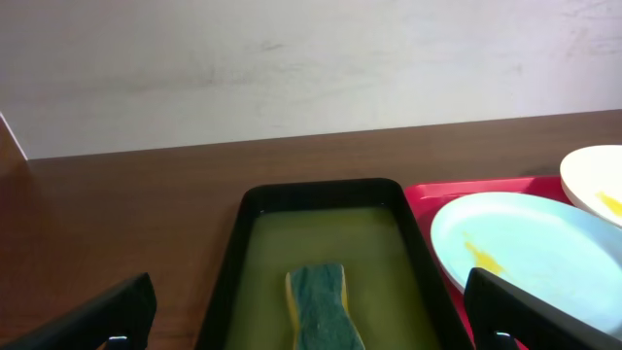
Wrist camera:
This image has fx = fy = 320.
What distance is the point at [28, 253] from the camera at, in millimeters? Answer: 380 millimeters or so.
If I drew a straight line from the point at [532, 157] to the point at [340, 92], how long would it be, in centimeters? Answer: I get 33.4 centimeters.
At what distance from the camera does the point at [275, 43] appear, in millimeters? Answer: Estimated at 542 millimeters.
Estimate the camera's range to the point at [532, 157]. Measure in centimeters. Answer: 48.9 centimeters, roughly.
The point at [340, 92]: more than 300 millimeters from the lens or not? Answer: Yes.
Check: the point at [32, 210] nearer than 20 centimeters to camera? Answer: No.
